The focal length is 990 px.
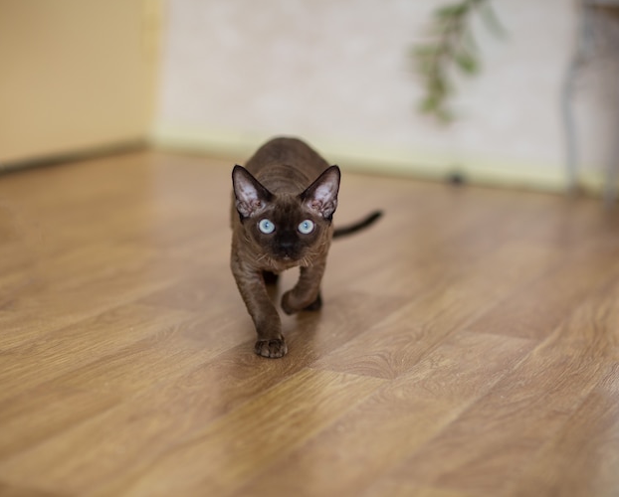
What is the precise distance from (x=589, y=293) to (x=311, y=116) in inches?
88.8

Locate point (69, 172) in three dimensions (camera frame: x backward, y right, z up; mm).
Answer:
(-4207, -1024, 325)

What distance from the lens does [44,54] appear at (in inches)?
164

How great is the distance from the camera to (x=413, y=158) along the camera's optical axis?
4539mm

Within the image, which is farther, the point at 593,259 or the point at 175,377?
the point at 593,259

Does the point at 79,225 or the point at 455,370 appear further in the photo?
the point at 79,225

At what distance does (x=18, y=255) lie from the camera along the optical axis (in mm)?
2838

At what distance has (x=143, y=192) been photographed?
12.8 ft

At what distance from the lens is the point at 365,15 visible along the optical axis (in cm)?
446

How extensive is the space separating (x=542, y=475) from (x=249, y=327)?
932 millimetres

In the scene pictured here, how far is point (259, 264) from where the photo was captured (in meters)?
2.11

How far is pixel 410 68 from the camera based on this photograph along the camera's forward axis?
14.5ft

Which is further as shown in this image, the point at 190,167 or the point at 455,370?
the point at 190,167

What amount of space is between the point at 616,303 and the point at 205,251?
1.21m

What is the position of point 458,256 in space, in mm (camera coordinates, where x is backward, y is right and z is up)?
(-3094, 466, -27)

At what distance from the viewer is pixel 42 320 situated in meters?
2.28

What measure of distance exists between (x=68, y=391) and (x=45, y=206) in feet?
5.91

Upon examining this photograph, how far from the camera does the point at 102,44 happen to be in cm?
450

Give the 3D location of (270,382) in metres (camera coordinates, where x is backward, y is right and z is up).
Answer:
(-1.95, -0.08, -0.26)

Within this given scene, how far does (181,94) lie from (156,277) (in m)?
2.39

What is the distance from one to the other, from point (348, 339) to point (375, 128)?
2453mm

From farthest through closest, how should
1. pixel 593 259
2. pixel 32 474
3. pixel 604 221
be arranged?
pixel 604 221
pixel 593 259
pixel 32 474

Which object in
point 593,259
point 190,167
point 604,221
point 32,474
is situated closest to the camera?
point 32,474
